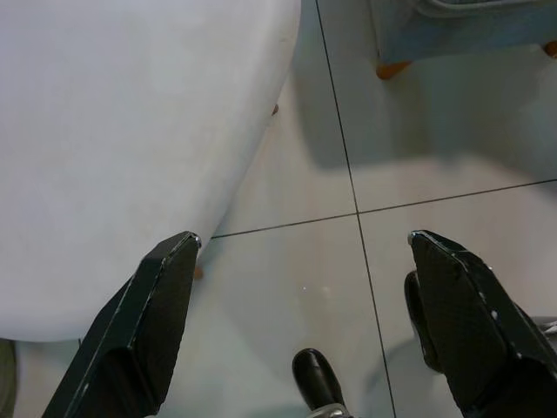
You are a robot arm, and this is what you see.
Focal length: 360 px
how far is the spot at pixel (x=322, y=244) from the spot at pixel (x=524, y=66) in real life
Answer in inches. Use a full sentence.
In the real scene, the spot at pixel (x=524, y=66) and the spot at pixel (x=322, y=244) are separated by 25.7 inches, point to point.
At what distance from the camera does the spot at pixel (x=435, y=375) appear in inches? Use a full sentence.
Relative to the camera, the spot at pixel (x=435, y=375) sits at a depth of 25.6 inches.
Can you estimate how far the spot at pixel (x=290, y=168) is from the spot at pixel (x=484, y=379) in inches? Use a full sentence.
distance from the spot at pixel (x=484, y=379) to the spot at pixel (x=290, y=168) is roughly 25.1 inches
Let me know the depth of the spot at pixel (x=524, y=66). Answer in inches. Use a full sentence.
The z-distance from the camera to the spot at pixel (x=524, y=66) is 32.7 inches.
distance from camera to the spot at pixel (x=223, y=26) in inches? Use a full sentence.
The scene depth at the spot at pixel (x=223, y=26) is 10.9 inches.
